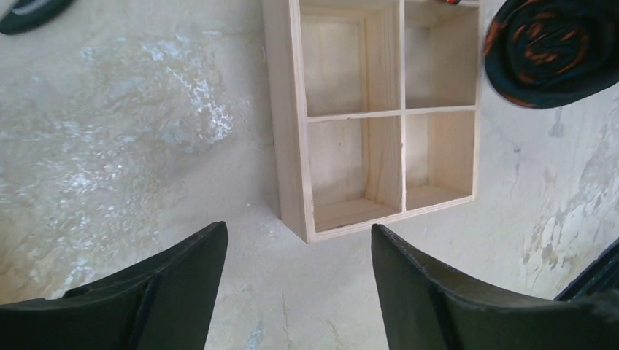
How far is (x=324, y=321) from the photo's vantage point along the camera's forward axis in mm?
290

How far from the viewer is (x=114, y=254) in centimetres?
20.8

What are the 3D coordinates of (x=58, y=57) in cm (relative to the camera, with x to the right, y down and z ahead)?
(-14.7, -6.8, 17.9)

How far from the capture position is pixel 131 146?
0.661ft

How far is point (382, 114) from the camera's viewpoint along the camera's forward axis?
0.214 meters

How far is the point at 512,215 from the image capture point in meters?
0.383

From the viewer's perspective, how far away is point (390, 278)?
4.26 inches

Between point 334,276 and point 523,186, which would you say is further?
point 523,186

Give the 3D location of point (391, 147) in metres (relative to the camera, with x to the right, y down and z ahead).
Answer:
(0.058, -0.021, 0.236)

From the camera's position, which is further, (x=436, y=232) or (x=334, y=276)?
(x=436, y=232)

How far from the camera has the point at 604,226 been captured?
1.598 ft

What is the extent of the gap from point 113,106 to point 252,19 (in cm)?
10.9

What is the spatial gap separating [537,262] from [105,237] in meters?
0.499

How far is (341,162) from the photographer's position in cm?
26.8

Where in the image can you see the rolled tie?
[550,51]

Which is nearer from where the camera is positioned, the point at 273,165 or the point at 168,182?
the point at 168,182

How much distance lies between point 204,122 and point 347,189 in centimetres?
12.9

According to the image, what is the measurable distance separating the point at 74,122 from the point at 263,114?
117 millimetres
